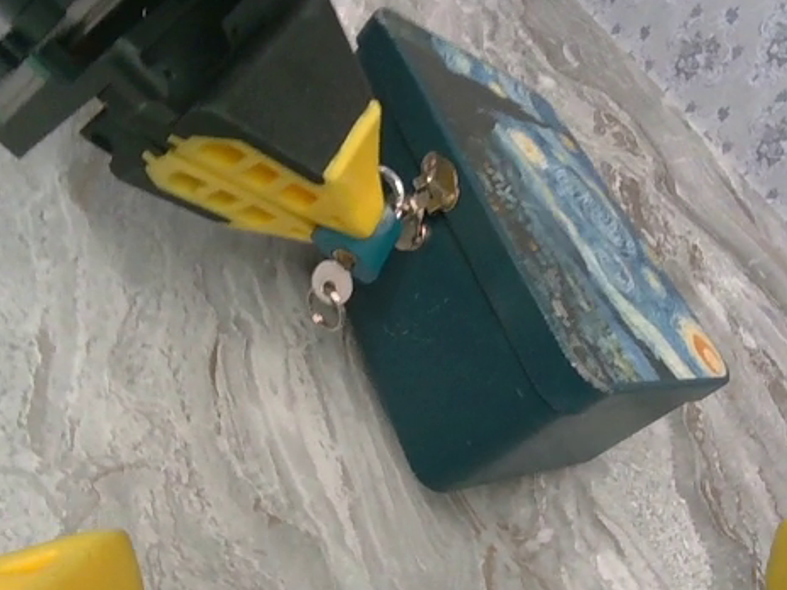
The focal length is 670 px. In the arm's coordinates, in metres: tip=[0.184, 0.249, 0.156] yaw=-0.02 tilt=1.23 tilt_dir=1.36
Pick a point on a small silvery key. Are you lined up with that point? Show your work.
Small silvery key: at (326, 295)
Where the gripper would land if lowered vertically: below the image
Offset right in the image ~ -0.009 m
Offset up in the image ~ 0.098 m
Image right, in the arm's axes = (cos(yaw), sin(yaw)) = (cos(-0.02), sin(-0.02)) = (1.000, -0.020)
Image up, in the arm's axes = (-sin(yaw), cos(yaw)) = (0.020, 1.000)
Move = offset right * image right + offset up * image up = -0.009 * (1.000, -0.020) + 0.098 * (0.020, 1.000) = (-0.007, 0.098) m
Target = tip + move = (0.184, 0.249) + (-0.007, 0.098) = (0.177, 0.347) m
Distance to move = sqrt((-0.007)**2 + 0.098**2) = 0.098 m
Lined up (within 0.02 m)? 0.098 >= 0.02, so no
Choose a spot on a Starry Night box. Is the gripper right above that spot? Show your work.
Starry Night box: at (572, 263)
Where the gripper would land if lowered vertically: below the image
Offset right in the image ~ 0.067 m
Offset up in the image ~ 0.126 m
Image right, in the arm's axes = (cos(yaw), sin(yaw)) = (cos(-0.02), sin(-0.02)) = (1.000, -0.020)
Image up, in the arm's axes = (-sin(yaw), cos(yaw)) = (0.020, 1.000)
Move = offset right * image right + offset up * image up = 0.067 * (1.000, -0.020) + 0.126 * (0.020, 1.000) = (0.070, 0.125) m
Target = tip + move = (0.184, 0.249) + (0.070, 0.125) = (0.254, 0.374) m
Distance to move = sqrt(0.070**2 + 0.125**2) = 0.143 m
Lined up (within 0.02 m)? 0.143 >= 0.02, so no
